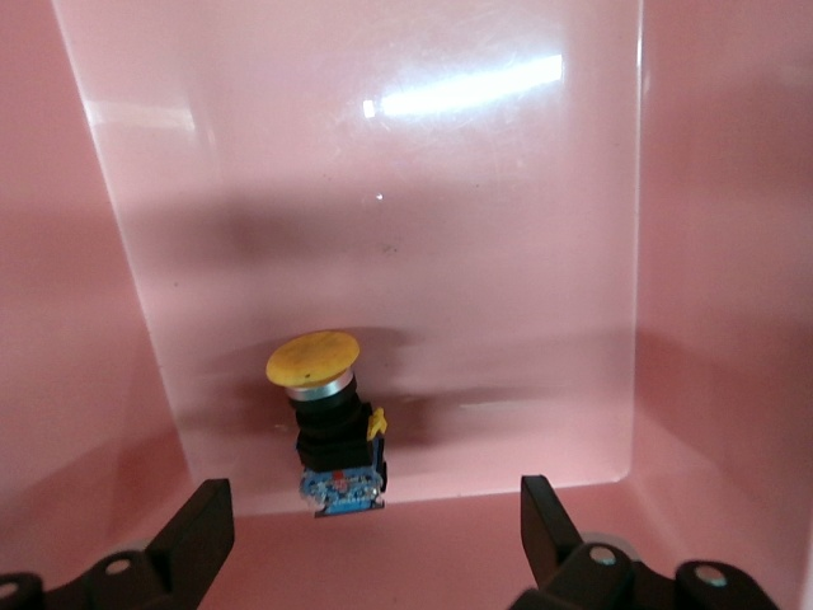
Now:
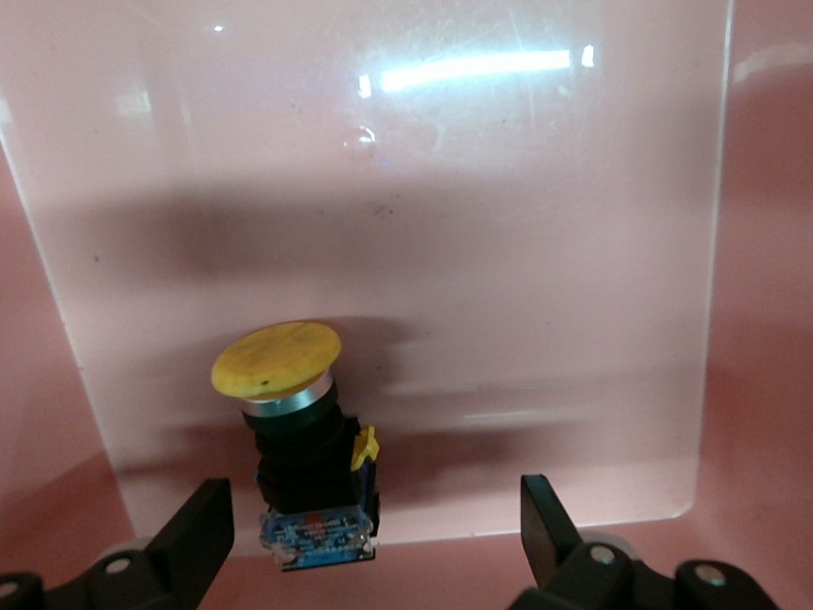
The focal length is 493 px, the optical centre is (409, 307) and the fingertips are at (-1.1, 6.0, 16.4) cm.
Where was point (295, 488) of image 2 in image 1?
[325, 453]
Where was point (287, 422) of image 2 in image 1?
[321, 404]
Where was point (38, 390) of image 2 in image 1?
[128, 365]
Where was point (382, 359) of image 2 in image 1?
[389, 358]
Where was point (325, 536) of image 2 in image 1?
[347, 490]
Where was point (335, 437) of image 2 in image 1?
[355, 417]
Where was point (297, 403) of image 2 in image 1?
[329, 391]
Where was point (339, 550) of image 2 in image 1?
[358, 501]
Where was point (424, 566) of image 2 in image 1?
[422, 515]
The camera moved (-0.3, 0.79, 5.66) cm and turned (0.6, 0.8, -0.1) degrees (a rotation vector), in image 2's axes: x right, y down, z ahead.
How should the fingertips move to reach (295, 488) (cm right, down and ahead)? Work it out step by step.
Match in image 1: (325, 453)
Lens distortion: small
Without the rotation = (325, 453) rotated by (-0.6, -0.8, 0.1) degrees = (317, 459)
Shift in y = 459 - 488 = -29 px
Pixels from centre = 459 - 307 = 152 px
Depth = (focal length · move down - pixels from centre · move ahead) / shift = (493 · 0.79 - 152 · 5.66) / (-29) = (389.47 - 860.32) / (-29) = -470.85 / (-29) = 16.2 cm
Right of the camera = (x - centre x) · depth / focal length = (295 - 409) · 16.2 / 493 = -3.7 cm
Down from the camera = (y - centre y) · depth / focal length = (488 - 307) · 16.2 / 493 = 5.9 cm
Offset = (right, down, depth) - fingertips = (-3.7, 5.9, 16.2) - (-1.1, 6.0, 16.4) = (-2.6, -0.1, -0.2) cm
If I closed now, would that point be between the fingertips? maybe
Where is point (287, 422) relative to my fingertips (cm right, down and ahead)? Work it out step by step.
Match in image 1: (321, 404)
Lens distortion: small
Without the rotation = (321, 404) rotated by (-0.6, -0.8, 0.1) degrees = (314, 409)
Shift in x = 314 - 287 = 27 px
Pixels from centre = 314 - 409 = -95 px
Depth = (focal length · move right - pixels from centre · move ahead) / shift = (493 · (-0.3) - (-95) · 5.66) / 27 = (-147.9 - (-537.7)) / 27 = 389.8 / 27 = 14.4 cm
Right of the camera = (x - centre x) · depth / focal length = (287 - 409) · 14.4 / 493 = -3.6 cm
Down from the camera = (y - centre y) · depth / focal length = (422 - 307) · 14.4 / 493 = 3.4 cm
Offset = (right, down, depth) - fingertips = (-3.6, 3.4, 14.4) - (-1.1, 6.0, 16.4) = (-2.5, -2.6, -2.0) cm
If I closed now, would that point be between the fingertips? no
